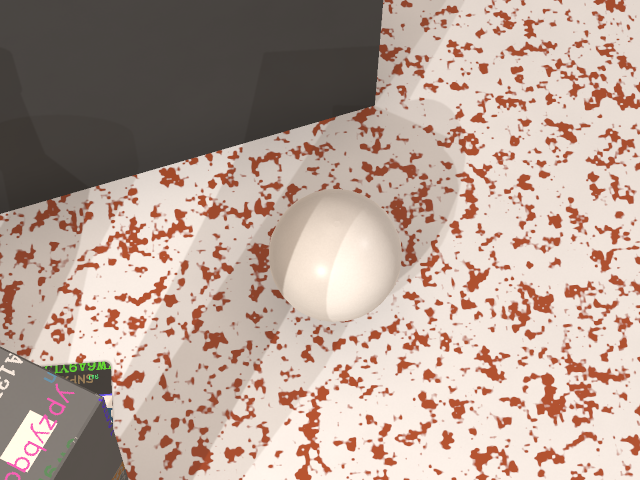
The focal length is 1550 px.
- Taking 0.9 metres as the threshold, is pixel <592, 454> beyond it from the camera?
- No
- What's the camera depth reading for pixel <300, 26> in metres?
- Approximately 0.654 metres
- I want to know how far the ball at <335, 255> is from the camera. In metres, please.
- Approximately 0.635 metres
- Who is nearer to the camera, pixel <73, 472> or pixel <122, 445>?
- Pixel <73, 472>
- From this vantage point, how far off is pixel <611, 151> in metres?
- Approximately 0.722 metres
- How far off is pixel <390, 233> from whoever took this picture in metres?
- Approximately 0.649 metres
